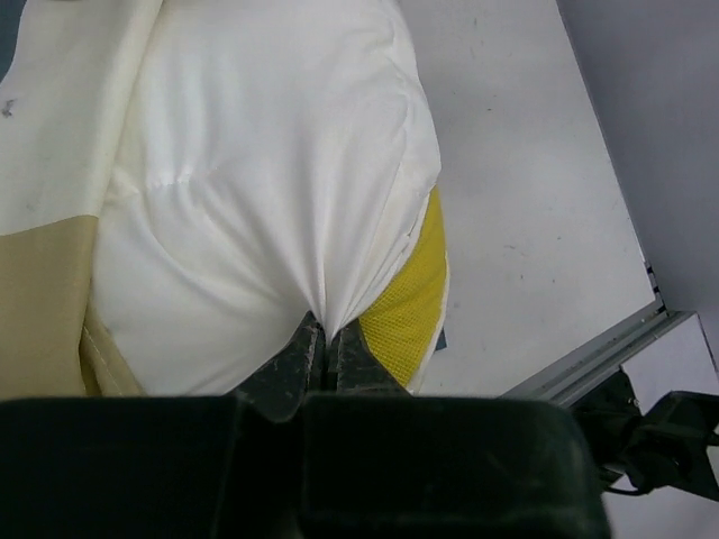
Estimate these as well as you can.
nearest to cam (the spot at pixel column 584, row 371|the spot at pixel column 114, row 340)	the spot at pixel column 114, row 340
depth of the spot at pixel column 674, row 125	564 millimetres
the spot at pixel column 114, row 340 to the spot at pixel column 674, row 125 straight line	680 millimetres
